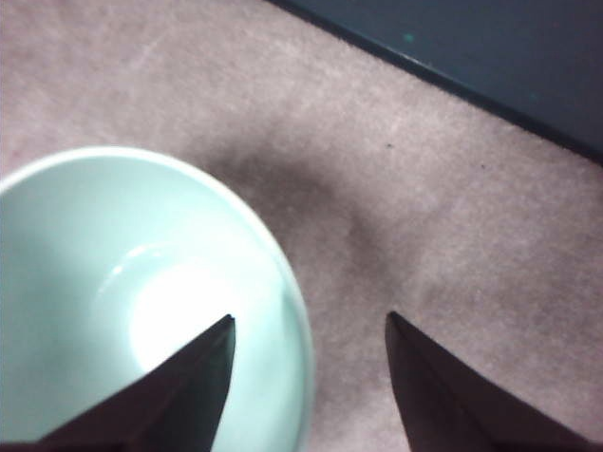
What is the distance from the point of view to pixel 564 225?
0.482ft

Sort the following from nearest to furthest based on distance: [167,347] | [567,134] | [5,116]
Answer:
[567,134]
[167,347]
[5,116]

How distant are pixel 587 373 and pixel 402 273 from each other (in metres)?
0.068

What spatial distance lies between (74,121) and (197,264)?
0.086 meters

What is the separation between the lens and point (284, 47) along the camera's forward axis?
17.3 centimetres

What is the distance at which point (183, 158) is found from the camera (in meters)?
0.177

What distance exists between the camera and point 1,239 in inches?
5.58

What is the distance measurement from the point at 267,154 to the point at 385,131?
47 mm

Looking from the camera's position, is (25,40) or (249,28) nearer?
(249,28)

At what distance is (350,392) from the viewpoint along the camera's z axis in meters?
0.156

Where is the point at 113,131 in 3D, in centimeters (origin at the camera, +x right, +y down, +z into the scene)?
(-8.0, -4.0, 18.4)

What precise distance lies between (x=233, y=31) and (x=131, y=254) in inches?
3.90

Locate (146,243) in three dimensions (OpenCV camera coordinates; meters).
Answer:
(-0.060, 0.007, 0.166)

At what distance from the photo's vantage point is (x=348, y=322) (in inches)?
6.22

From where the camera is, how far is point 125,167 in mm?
137

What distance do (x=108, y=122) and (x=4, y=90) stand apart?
57mm

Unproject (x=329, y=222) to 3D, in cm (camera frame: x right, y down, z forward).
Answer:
(1.1, -0.1, 16.3)

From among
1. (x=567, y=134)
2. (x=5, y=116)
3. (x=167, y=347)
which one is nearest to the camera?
(x=567, y=134)

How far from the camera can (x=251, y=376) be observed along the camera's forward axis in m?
0.155

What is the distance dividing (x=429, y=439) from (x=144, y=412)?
0.057 metres

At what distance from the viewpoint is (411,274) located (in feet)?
0.509

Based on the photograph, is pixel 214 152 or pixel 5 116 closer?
pixel 214 152
